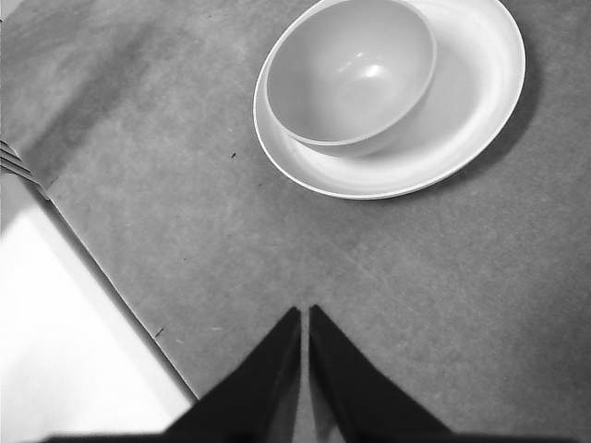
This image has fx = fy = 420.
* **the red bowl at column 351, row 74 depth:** 13.4 inches
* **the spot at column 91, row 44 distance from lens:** 19.7 inches
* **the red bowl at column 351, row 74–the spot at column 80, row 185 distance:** 11.3 inches
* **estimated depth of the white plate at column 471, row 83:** 12.1 inches
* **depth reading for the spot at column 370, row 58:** 13.1 inches
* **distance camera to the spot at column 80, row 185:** 16.5 inches
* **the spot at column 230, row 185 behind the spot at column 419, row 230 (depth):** 2.8 inches
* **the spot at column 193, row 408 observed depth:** 2.9 inches
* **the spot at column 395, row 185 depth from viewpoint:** 11.5 inches
